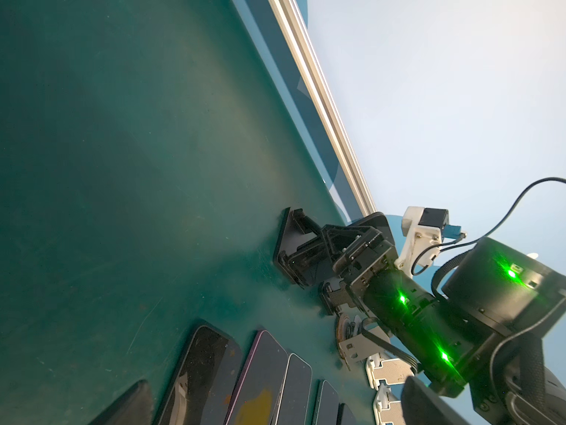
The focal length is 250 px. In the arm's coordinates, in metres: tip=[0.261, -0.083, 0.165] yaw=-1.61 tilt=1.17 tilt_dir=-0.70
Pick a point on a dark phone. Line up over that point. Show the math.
Dark phone: at (189, 420)
Spot straight below the gripper: (102, 356)
Error right in the image ≈ 0.079 m
Error up in the image ≈ -0.054 m
Image right, in the arm's axes = (cos(yaw), sin(yaw)) = (cos(-1.61), sin(-1.61)) = (-0.039, -0.999)
Image up, in the arm's axes = (-sin(yaw), cos(yaw)) = (0.999, -0.039)
Move = error right × image right + error up × image up = 0.079 × (-0.039, -0.999) + (-0.054) × (0.999, -0.039) = (-0.057, -0.077) m
New position = tip + move = (0.261, -0.083) + (-0.057, -0.077) = (0.204, -0.160) m
Distance to move = √((-0.057)² + (-0.077)²) = 0.096 m
Lined up before the move (within 0.02 m)? 0.096 ≥ 0.02, so no
